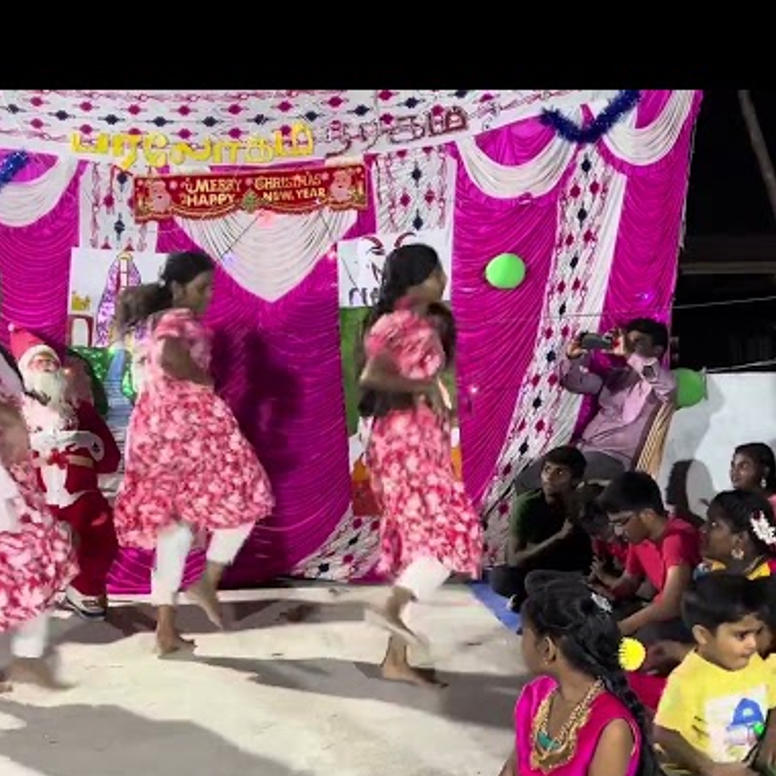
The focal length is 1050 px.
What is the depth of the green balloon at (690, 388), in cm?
410.9
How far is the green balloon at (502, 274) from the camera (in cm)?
427.0
